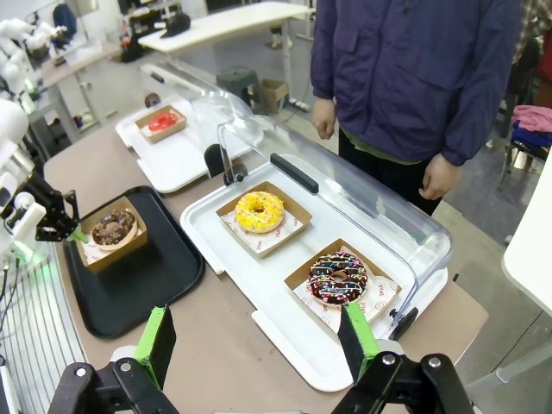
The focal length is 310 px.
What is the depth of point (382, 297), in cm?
44.4
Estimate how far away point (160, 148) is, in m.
0.816
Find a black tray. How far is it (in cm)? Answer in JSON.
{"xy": [117, 297], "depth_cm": 53.2}
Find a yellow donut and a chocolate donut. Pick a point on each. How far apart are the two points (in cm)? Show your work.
Yellow donut: at (260, 210), depth ≈ 58.1 cm
Chocolate donut: at (334, 291), depth ≈ 46.0 cm
Offset across the image ≈ 16.9 cm
Depth offset = 58.1 - 46.0 = 12.1 cm
Straight-line distance = √(offset across the image² + depth offset²) = √(16.9² + 12.1²) = 20.8 cm
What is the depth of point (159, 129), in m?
0.826
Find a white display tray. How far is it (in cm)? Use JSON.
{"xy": [171, 163], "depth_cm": 75.8}
